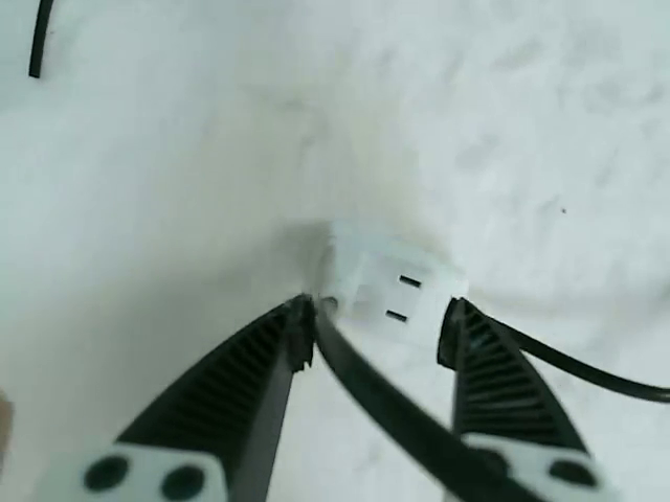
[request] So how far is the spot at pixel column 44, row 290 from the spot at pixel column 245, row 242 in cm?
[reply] Around 7.0 cm.
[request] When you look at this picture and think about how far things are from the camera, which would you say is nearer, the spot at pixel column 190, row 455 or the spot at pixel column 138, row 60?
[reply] The spot at pixel column 190, row 455.
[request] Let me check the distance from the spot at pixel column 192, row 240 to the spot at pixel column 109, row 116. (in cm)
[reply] Around 5.1 cm.
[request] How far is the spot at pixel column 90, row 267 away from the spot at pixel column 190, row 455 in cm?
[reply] Around 11.1 cm.
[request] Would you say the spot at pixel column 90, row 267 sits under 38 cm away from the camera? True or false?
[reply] True.
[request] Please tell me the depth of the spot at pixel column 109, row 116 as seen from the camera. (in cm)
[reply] Around 16.3 cm.
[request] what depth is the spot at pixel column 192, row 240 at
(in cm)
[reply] Around 16.4 cm.
